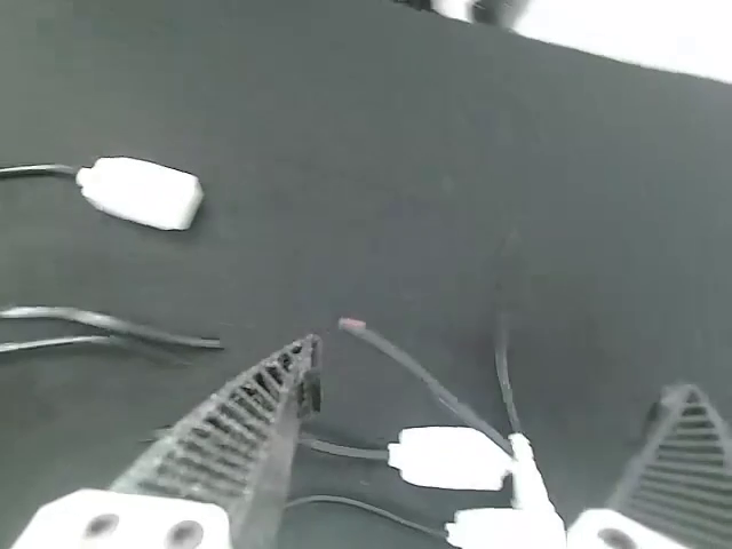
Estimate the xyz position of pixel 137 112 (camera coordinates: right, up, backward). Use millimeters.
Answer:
(-146, 99, -316)

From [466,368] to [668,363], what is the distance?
136 mm

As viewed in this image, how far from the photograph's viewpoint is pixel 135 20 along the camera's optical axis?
0.336m

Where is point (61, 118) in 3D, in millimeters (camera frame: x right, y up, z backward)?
(-187, 93, -306)

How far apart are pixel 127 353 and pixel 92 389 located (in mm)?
23

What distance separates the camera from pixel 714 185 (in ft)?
1.251

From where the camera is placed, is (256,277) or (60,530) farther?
(256,277)

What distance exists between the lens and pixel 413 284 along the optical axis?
1.033 feet

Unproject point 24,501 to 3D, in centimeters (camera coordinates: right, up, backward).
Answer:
(-16.8, -10.8, -24.3)

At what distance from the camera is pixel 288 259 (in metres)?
0.305

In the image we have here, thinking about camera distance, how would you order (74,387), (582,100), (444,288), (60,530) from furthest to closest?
(582,100), (444,288), (74,387), (60,530)

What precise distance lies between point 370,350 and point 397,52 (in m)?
0.214

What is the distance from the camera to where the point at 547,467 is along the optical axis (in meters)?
0.296

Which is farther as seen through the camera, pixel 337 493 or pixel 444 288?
pixel 444 288

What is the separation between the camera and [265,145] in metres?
0.325

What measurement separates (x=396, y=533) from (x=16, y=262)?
0.247 metres

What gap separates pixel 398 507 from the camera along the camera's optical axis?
0.272 meters

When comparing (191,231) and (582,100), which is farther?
(582,100)

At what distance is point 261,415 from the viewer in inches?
3.84

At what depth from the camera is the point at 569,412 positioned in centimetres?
30.8

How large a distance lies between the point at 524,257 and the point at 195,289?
203 millimetres

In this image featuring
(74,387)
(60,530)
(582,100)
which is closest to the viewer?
(60,530)

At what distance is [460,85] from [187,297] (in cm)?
23.6
